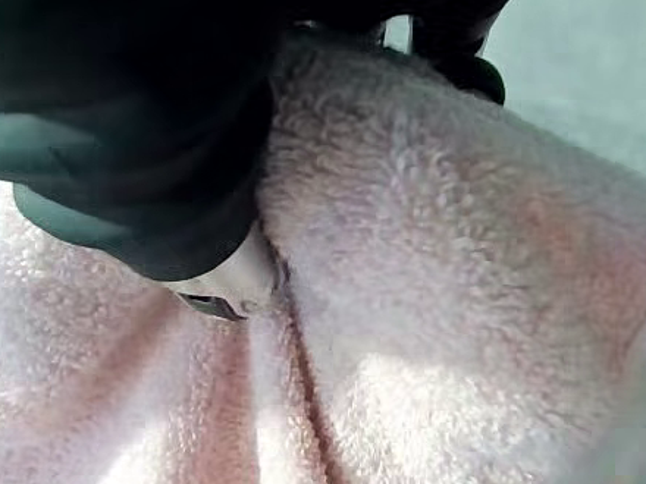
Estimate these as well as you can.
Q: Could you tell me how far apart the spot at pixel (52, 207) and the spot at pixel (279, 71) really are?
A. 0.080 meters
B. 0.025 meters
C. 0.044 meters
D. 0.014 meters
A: C
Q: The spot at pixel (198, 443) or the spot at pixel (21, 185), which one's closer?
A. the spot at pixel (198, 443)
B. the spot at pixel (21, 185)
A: B
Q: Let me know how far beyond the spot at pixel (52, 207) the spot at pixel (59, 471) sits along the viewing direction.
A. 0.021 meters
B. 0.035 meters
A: B
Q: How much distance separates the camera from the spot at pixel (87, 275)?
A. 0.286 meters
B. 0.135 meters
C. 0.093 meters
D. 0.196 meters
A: C
